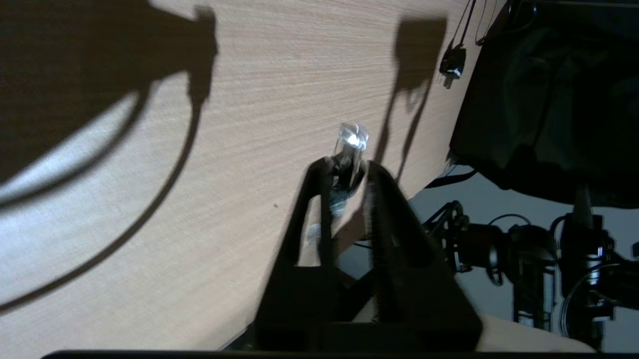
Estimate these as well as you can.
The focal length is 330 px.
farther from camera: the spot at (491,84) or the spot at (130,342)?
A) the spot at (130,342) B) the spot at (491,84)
B)
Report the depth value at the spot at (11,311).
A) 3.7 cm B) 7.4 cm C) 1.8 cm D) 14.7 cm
D)
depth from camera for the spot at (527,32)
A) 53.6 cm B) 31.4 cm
A)
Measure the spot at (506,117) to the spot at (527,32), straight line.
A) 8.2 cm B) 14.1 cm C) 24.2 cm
B)
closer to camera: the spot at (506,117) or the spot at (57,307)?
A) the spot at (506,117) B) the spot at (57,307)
B)
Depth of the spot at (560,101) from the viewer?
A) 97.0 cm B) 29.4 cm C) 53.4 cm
C)
